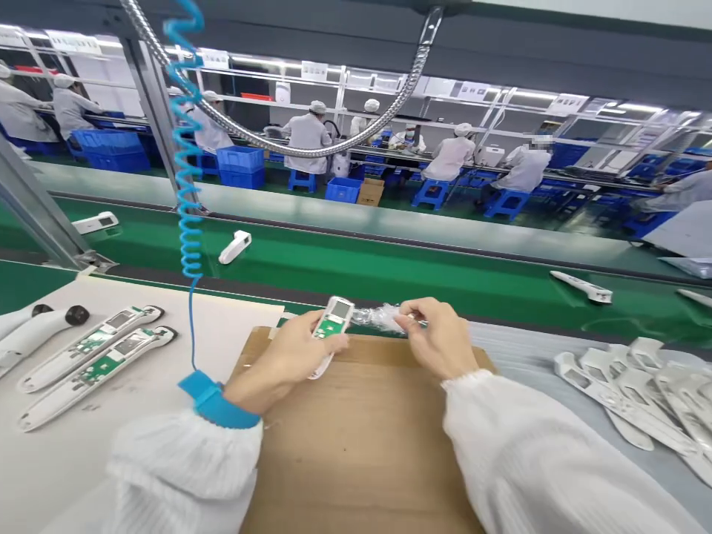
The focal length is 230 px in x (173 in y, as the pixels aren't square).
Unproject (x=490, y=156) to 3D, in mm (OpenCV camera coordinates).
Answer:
(1718, -1898, 3186)

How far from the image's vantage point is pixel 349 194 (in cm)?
296.0

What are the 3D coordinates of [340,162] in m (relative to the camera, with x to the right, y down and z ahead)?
(-0.217, -1.869, 3.094)

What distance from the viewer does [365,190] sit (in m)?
3.077

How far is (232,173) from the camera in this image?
2.724 meters

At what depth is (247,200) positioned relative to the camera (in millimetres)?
934

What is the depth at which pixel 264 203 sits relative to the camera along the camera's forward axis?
3.302 feet

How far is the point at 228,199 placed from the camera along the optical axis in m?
0.888

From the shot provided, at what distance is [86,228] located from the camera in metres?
0.499

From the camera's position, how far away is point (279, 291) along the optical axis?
1.312 ft

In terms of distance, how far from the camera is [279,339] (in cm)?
23.4

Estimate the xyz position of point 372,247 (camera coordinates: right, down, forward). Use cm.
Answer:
(3.8, -6.6, 58.7)
